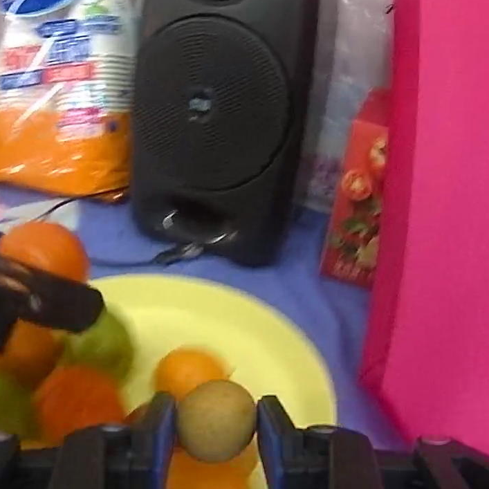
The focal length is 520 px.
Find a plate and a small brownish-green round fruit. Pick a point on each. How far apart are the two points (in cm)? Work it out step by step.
Plate: at (277, 335), depth ≈ 27.7 cm
Small brownish-green round fruit: at (215, 422), depth ≈ 12.4 cm
Gap in the image plane ≈ 3.5 cm
Depth gap = 27.7 - 12.4 = 15.3 cm
Straight-line distance = sqrt(gap in the image plane^2 + depth gap^2) = sqrt(3.5^2 + 15.3^2) = 15.7 cm
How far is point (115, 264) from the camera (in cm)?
35.2
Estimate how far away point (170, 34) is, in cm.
31.3
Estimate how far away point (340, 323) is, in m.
0.31
